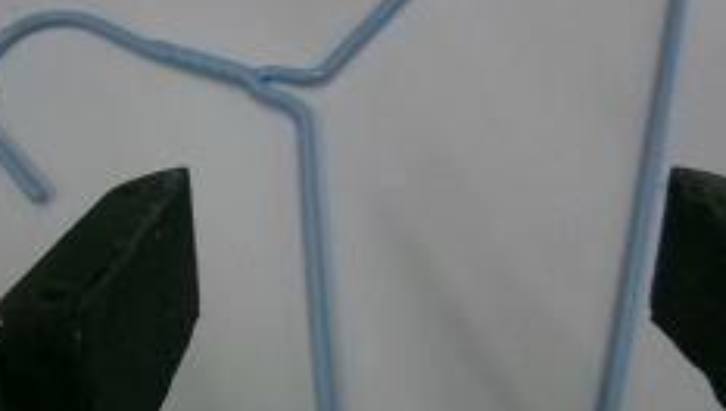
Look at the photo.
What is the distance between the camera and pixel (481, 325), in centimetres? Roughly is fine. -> It's 17cm away.
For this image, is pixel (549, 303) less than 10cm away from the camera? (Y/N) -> N
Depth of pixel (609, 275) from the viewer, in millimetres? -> Close to 179mm.
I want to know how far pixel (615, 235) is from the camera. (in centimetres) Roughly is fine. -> Maybe 18cm.
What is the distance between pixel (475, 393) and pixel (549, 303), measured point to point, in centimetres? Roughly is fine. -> ~3cm
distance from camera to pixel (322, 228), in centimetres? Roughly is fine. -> That's 18cm.
